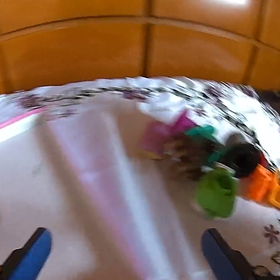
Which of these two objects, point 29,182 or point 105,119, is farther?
point 105,119

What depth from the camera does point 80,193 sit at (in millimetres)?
209

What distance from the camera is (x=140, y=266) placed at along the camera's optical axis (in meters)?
0.154

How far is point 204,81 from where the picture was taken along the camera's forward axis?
51.2cm

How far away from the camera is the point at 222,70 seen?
57.6 centimetres

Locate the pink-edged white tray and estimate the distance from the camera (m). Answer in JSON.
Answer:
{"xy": [8, 180], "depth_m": 0.210}

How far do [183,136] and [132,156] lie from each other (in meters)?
0.076

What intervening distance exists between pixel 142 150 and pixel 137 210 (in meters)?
0.092

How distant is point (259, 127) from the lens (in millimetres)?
380

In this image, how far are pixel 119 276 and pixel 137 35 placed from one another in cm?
50.4

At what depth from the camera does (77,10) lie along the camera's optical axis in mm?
370

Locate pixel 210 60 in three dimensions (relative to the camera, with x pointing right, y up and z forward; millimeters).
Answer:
(220, 253, 544)

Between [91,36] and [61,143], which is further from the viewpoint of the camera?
[91,36]

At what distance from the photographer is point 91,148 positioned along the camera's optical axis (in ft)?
0.887

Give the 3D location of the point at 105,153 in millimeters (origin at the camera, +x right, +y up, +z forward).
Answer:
(-47, -18, 266)

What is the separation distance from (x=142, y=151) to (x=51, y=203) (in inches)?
5.43

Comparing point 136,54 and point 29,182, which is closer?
point 29,182

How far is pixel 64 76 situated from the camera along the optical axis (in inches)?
18.65
